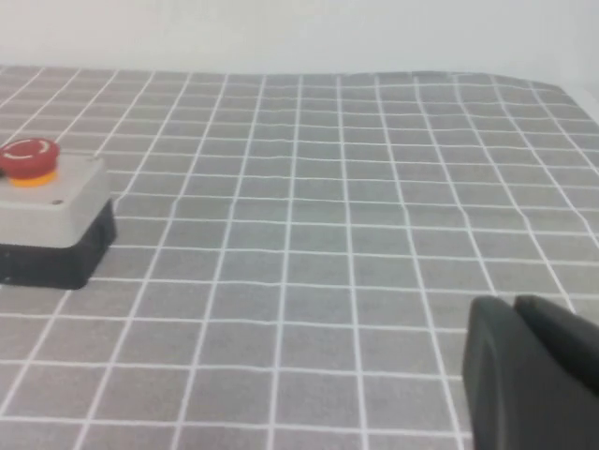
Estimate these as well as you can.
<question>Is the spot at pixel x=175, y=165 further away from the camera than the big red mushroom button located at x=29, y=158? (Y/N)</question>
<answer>Y</answer>
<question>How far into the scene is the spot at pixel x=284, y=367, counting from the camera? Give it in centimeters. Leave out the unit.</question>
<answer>32.6</answer>
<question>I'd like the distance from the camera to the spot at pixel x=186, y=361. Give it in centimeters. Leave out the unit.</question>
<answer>32.9</answer>
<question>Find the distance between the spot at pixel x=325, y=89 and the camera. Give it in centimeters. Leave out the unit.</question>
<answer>70.8</answer>
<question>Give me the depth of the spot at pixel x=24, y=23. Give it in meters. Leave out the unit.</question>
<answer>0.731</answer>
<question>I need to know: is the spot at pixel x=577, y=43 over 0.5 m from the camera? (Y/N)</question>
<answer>Y</answer>
